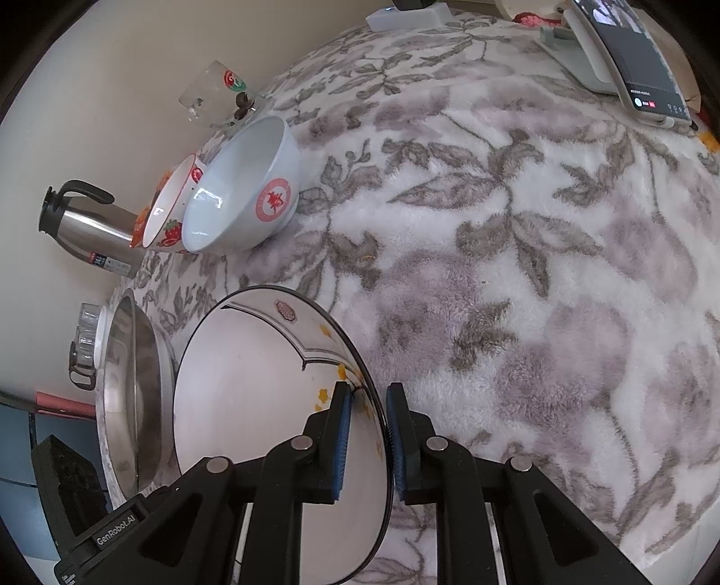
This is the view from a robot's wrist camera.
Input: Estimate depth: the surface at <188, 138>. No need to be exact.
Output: 0.38 meters
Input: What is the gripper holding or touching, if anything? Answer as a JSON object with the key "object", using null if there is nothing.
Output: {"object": "plate"}
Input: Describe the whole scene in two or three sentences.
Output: A black two-jawed gripper reaches over a surface covered by a soft white cloth with a grey and mauve floral pattern. Dishes, including a plate, bowls and a metal basin, are gathered on the left near a metal jug and a clear glass. A phone with its screen lit rests on a stand at the upper right.
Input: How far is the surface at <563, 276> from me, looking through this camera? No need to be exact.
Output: 0.10 meters
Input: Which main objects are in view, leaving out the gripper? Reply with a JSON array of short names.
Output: ["plate", "metal basin", "light blue bowl", "white and red bowl", "metal jug", "clear glass", "phone", "phone stand", "floral fleece cloth"]
